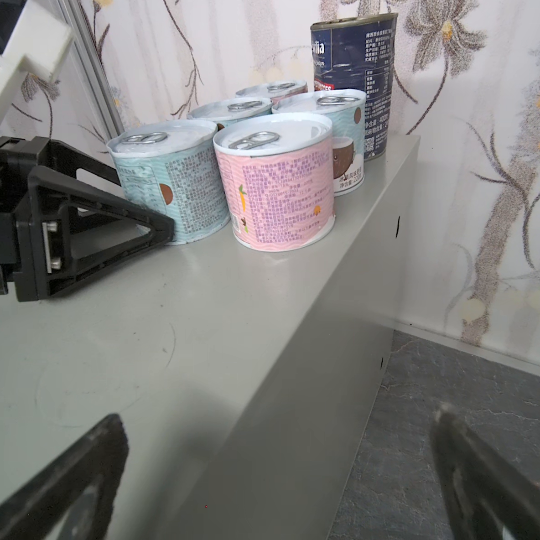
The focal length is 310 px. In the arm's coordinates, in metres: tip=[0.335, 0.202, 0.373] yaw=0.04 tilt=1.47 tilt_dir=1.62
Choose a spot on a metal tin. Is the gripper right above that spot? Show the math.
Metal tin: at (273, 152)
Where the gripper would land: (280, 461)
Offset right in the image ≈ 0.006 m (measured in the arm's xy plane; from this camera angle, the point appears left of the landing spot)
Offset up in the image ≈ 0.115 m
Image right, in the arm's axes = (cos(yaw), sin(yaw)) = (cos(0.04), sin(0.04)) = (0.999, 0.040)
Image up, in the arm's axes = (-sin(yaw), cos(yaw)) = (-0.040, 0.999)
Move = offset right × image right + offset up × image up = 0.006 × (0.999, 0.040) + 0.115 × (-0.040, 0.999) = (0.001, 0.115) m
Target = tip + move = (0.335, 0.202) + (0.001, 0.115) = (0.336, 0.317) m
Distance to move = √(0.001² + 0.115²) = 0.115 m
Lined up (within 0.02 m)? 0.115 ≥ 0.02, so no
